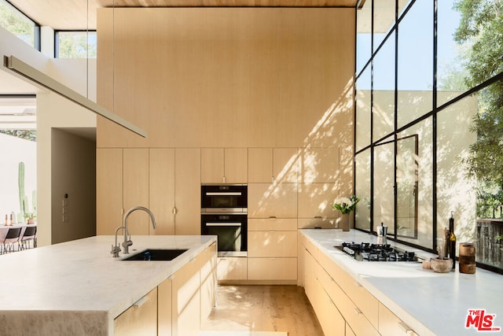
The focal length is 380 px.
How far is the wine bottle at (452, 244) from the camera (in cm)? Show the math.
Edge pixels: (452, 211), (452, 268)
Real size ≈ 34.4 cm
Size in the image = 268 − 211 = 57 px
Distance from the camera = focal length × real size / size in the image = 380 × 34.4 / 57 = 229.3 cm
